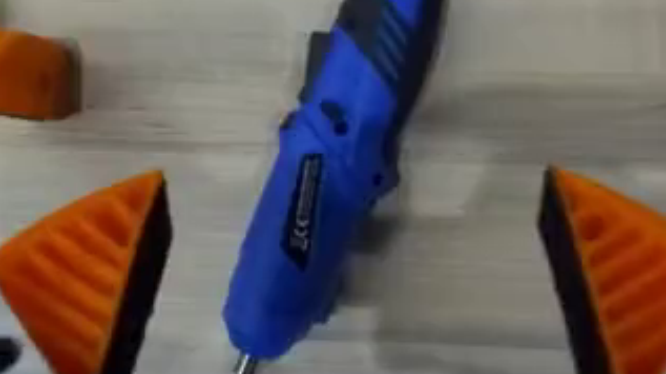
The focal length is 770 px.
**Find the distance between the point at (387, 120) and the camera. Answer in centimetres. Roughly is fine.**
34 cm

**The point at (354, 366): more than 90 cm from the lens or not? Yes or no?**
no

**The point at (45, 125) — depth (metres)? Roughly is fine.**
0.39 m

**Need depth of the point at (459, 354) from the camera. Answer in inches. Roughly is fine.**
15 in

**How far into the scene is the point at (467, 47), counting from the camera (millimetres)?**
370 mm

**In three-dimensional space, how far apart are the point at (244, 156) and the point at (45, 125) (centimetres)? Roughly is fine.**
10 cm

